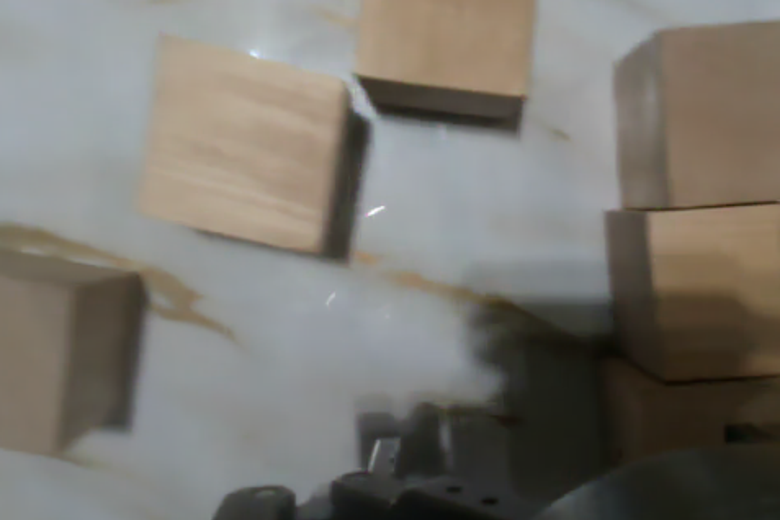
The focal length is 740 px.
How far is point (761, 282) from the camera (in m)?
0.252
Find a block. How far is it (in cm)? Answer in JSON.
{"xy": [723, 85], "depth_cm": 24.3}
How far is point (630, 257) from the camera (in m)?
0.273
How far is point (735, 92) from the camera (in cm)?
24.4
